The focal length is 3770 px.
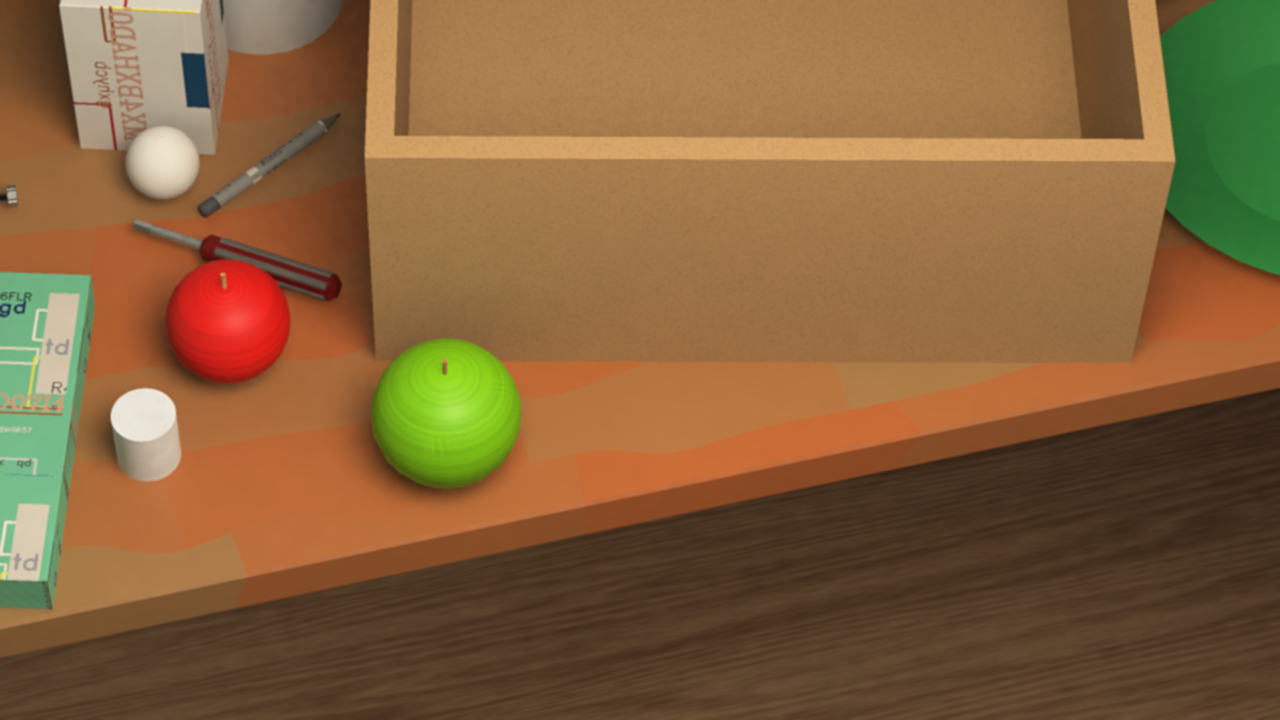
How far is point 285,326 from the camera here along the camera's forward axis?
1958 mm

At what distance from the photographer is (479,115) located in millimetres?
2088

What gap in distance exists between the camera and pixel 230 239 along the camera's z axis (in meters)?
2.037

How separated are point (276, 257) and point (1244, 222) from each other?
52.4 centimetres

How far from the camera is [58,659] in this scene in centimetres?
288.9

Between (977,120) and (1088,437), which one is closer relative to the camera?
(977,120)

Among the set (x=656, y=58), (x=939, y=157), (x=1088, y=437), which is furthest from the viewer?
(x=1088, y=437)

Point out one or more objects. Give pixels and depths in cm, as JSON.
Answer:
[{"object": "screwdriver", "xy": [259, 258], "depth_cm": 201.0}, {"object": "box", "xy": [146, 68], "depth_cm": 201.3}]

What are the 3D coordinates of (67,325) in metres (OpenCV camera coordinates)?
(-0.298, -0.018, 1.966)

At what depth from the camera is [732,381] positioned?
198.9 centimetres

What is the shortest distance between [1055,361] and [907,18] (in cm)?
24.7

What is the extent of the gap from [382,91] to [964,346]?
34.3cm

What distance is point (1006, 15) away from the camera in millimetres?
2141

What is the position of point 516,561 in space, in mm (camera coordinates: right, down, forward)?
(-97, 158, 2952)

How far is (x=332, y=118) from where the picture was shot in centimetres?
208.0

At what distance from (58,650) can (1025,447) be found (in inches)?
30.79

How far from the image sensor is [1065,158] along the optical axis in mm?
1865

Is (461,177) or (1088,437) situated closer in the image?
(461,177)
